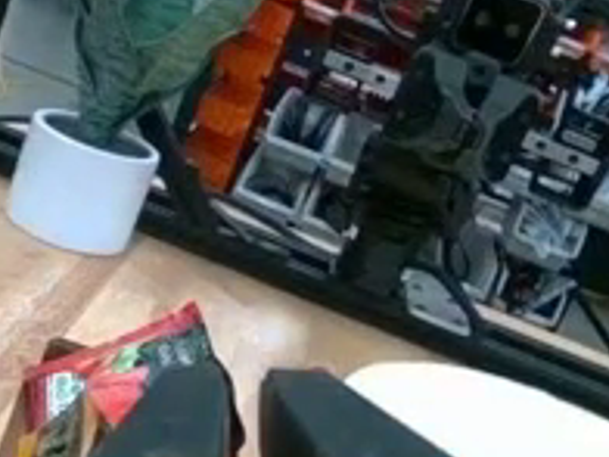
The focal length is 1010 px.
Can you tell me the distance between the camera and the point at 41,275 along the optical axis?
2.053 feet

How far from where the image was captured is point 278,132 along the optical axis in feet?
7.98

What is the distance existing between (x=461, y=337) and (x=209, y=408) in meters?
0.72

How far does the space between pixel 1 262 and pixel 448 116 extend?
11.39 inches

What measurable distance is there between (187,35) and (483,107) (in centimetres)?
19.1

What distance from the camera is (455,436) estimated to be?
648 millimetres

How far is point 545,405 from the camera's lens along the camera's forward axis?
766mm

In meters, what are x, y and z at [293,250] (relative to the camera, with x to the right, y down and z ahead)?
(-0.012, 0.017, 0.831)

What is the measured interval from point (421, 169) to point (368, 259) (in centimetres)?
8.3

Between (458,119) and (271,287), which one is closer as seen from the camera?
(458,119)

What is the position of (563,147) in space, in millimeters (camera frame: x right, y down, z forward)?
(550, -177, 2301)

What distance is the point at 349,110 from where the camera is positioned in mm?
2417

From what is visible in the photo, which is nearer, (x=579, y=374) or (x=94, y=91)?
(x=94, y=91)

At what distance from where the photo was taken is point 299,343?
0.70 m

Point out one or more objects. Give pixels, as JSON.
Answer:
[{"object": "tea", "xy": [113, 393]}]

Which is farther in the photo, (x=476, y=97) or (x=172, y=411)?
(x=476, y=97)

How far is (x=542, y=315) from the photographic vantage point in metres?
2.40

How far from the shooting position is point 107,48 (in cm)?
66.0
